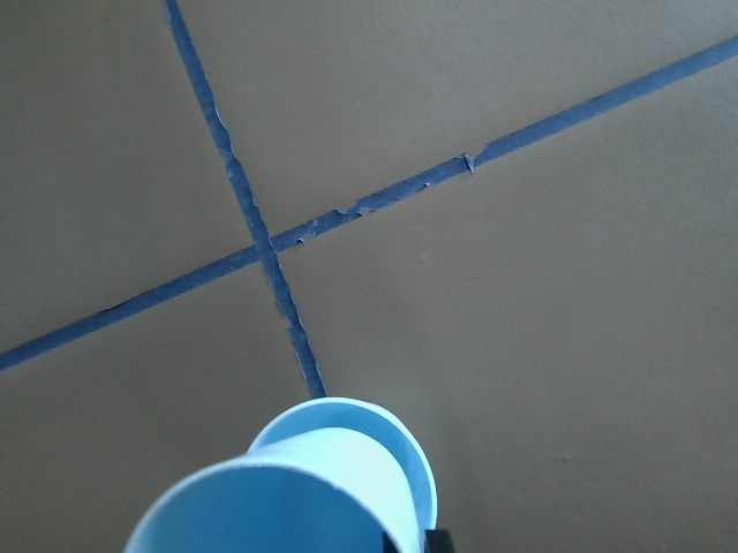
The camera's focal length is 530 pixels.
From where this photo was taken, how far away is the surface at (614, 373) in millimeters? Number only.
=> 275
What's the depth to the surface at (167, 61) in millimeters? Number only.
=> 326
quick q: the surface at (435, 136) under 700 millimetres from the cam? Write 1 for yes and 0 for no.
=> 1
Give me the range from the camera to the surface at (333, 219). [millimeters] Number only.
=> 303
